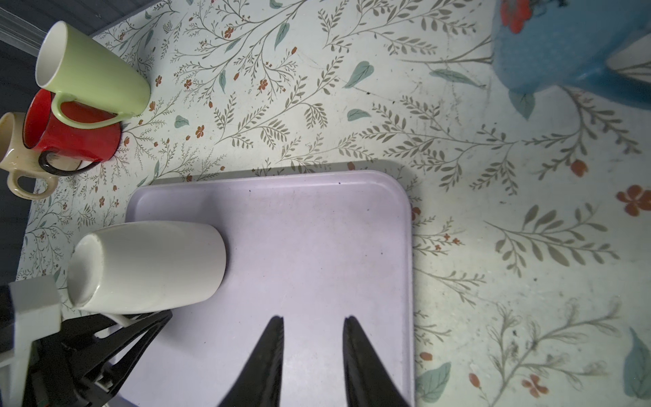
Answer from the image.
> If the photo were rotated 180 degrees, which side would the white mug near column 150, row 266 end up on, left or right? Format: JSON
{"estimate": "right"}
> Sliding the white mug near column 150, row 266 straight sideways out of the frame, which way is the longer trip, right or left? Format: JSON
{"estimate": "right"}
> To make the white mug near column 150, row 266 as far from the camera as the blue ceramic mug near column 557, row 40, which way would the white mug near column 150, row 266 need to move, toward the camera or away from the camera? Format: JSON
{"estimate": "toward the camera"}
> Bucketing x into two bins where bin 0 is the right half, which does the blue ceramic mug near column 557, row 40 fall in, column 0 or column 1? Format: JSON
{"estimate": "column 0"}
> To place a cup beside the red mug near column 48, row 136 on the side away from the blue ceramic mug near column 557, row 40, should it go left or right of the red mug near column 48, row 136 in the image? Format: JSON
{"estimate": "left"}
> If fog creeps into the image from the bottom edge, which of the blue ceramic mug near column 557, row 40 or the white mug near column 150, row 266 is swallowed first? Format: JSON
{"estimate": "the white mug"}
